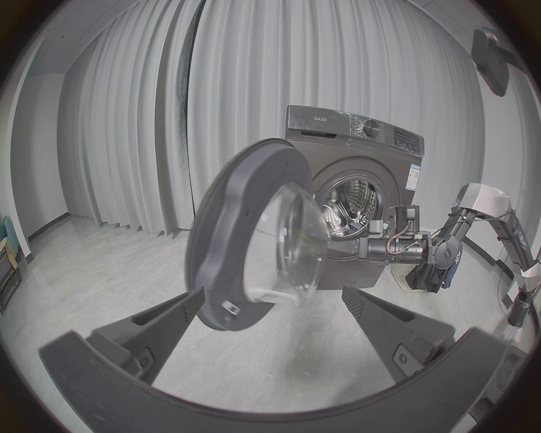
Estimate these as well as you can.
Quick one: point (336,114) or point (347,189), which is farther out from the camera? Answer: It's point (347,189).
Let me know the depth of point (374,128). Answer: Point (374,128) sits about 38.7 cm away.
Please tell me the depth of point (363,271) as seen from the camera. Answer: Close to 64.5 cm.
How far is point (350,154) from where the picture was taken? Answer: That's 44.9 cm.
Where along the depth axis is point (383,190), counting from the camera? Answer: That's 49.1 cm.
Point (374,128) from point (383,190), distance? Answer: ~24.3 cm
Tell me the distance between point (350,154) and point (363,271). Answer: I get 56.8 cm.
depth of point (315,346) Answer: 45.6 cm, roughly.
